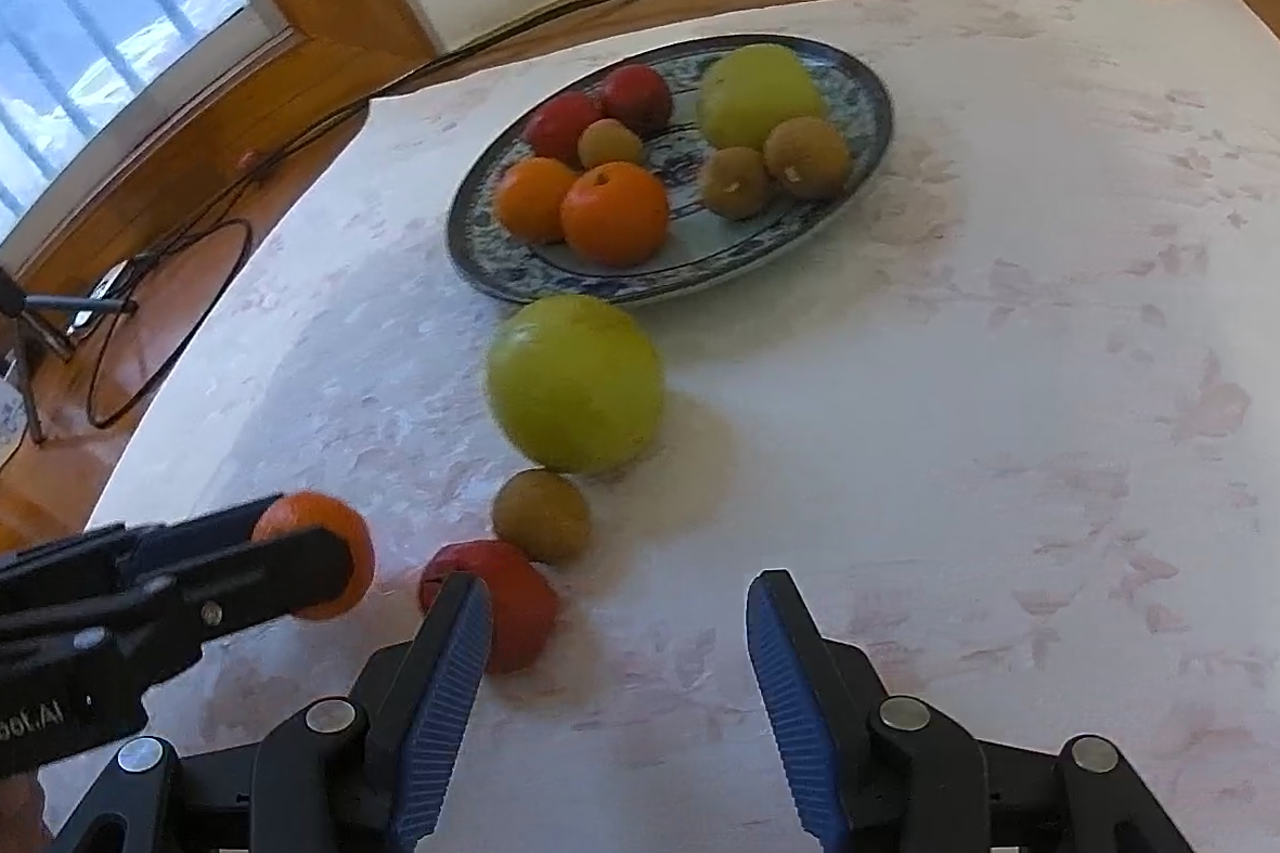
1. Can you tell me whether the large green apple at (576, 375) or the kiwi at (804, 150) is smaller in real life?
The kiwi.
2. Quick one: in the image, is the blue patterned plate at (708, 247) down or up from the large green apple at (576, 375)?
Up.
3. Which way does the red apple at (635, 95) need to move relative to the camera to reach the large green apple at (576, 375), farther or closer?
Closer.
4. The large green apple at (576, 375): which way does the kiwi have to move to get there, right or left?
Left.
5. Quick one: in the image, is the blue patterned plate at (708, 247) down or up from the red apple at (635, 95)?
Down.
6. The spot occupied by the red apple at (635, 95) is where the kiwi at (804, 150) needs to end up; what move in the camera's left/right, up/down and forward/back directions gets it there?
Left 4.9 cm, up 5.0 cm, forward 6.4 cm.
